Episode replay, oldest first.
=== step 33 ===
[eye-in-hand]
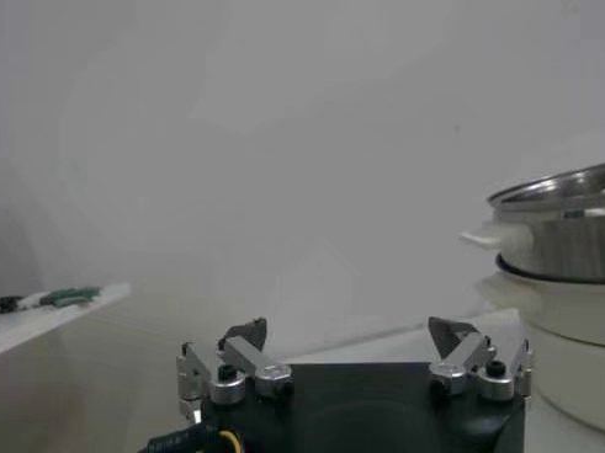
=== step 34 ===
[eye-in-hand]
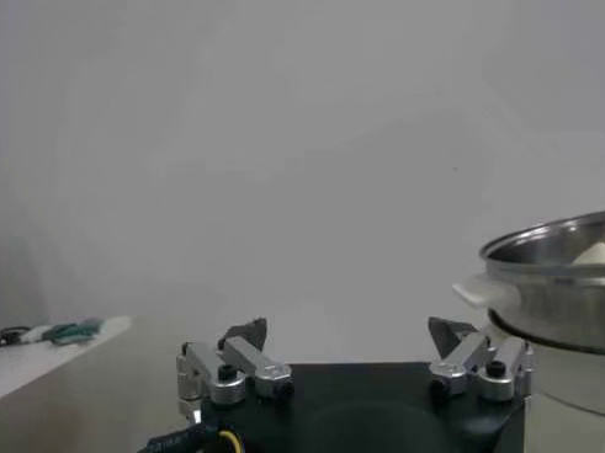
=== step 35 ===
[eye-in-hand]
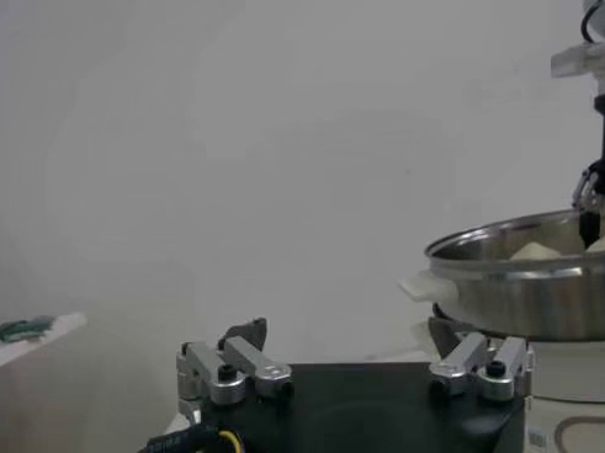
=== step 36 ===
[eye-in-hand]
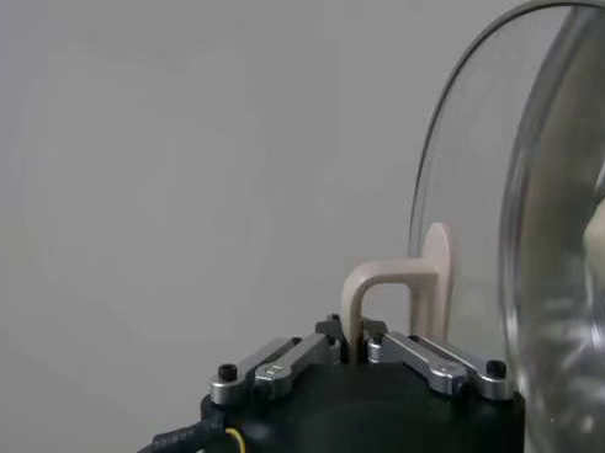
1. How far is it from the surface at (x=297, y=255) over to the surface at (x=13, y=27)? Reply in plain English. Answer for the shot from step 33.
Somewhere around 0.63 m.
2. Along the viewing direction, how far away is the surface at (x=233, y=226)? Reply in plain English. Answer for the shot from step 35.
Its depth is about 0.74 m.
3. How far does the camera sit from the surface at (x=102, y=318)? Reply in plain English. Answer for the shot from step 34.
It's about 0.78 m away.
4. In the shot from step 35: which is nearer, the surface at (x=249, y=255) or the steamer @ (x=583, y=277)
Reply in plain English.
The steamer @ (x=583, y=277) is closer to the camera.
